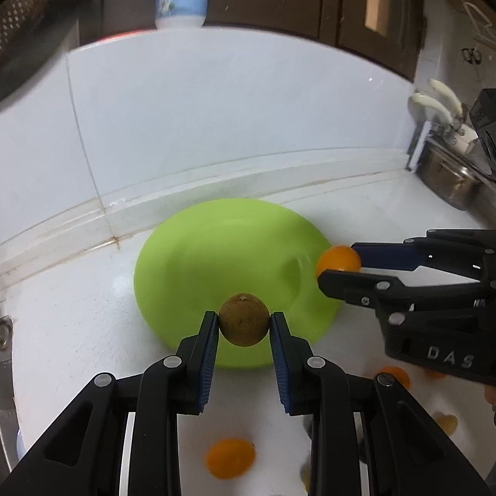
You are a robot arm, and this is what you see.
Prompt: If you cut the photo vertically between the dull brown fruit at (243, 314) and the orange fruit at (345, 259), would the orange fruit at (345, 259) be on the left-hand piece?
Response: No.

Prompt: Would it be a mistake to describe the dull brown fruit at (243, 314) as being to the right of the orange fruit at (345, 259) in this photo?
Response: Yes.

